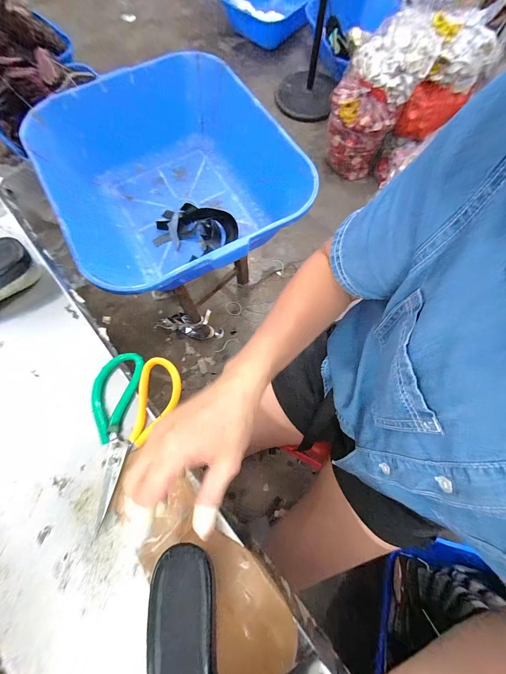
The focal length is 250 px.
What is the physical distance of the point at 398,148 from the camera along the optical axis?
120.8 cm

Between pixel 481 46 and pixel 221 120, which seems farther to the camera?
pixel 481 46

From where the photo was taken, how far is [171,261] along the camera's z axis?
66.3 cm

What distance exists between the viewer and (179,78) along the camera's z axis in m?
0.655

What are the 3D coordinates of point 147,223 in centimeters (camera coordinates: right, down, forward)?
(-28.8, -31.2, 68.9)

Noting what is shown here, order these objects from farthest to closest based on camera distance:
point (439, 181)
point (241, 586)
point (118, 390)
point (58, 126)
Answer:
point (58, 126), point (118, 390), point (241, 586), point (439, 181)

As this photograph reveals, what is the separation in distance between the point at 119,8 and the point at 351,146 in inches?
74.75

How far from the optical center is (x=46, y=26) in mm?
1267

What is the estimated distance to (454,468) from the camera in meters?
0.173

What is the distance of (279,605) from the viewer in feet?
0.838

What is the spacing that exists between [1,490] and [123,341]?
871 mm

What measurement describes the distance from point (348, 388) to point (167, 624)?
285 millimetres

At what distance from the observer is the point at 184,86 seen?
668 mm

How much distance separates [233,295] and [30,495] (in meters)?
0.951

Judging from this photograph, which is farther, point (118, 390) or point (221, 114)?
point (221, 114)

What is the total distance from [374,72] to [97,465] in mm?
1555

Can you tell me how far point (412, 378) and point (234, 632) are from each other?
0.297 meters

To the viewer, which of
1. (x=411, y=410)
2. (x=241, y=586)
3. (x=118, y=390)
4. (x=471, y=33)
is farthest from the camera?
(x=471, y=33)

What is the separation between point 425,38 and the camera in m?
0.909

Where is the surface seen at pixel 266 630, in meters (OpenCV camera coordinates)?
(0.013, 0.289, 0.248)

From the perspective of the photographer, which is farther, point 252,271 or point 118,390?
point 252,271

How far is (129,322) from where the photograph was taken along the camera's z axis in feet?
3.685

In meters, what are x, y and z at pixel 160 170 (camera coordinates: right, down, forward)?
(-0.275, -0.496, 0.749)
